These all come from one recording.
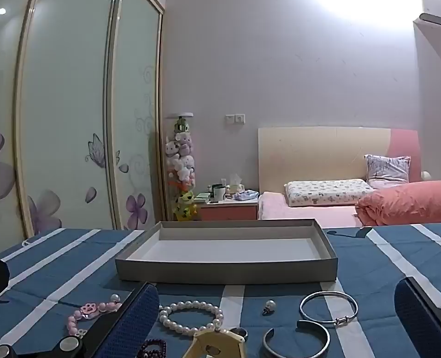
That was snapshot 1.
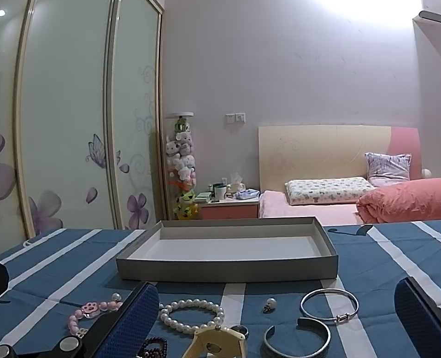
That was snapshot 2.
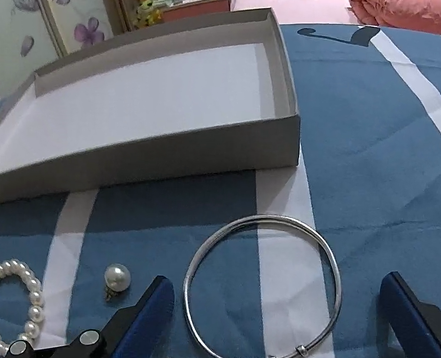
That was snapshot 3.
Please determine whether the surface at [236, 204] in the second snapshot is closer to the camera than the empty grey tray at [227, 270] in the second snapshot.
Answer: No
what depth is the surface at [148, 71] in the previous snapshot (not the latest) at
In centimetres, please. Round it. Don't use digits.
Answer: Two hundred twenty-seven centimetres
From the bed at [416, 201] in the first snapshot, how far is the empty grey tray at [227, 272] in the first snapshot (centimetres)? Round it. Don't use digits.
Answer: One hundred seventeen centimetres
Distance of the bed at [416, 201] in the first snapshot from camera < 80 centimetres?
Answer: No
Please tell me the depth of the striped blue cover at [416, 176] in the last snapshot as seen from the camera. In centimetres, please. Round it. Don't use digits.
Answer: Thirteen centimetres
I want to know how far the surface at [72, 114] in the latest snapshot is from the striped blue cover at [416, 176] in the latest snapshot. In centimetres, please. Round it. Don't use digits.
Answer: Thirty centimetres
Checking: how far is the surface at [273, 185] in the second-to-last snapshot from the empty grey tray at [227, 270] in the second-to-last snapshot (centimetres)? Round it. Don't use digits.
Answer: Two hundred three centimetres
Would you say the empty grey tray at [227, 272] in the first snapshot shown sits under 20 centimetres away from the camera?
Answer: No
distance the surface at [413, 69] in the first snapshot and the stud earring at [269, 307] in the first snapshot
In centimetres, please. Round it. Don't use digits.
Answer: Two hundred seventy-five centimetres
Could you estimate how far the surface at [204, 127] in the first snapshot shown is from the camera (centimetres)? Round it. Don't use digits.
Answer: Two hundred forty-seven centimetres
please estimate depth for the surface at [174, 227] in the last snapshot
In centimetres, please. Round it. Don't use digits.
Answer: Fourteen centimetres
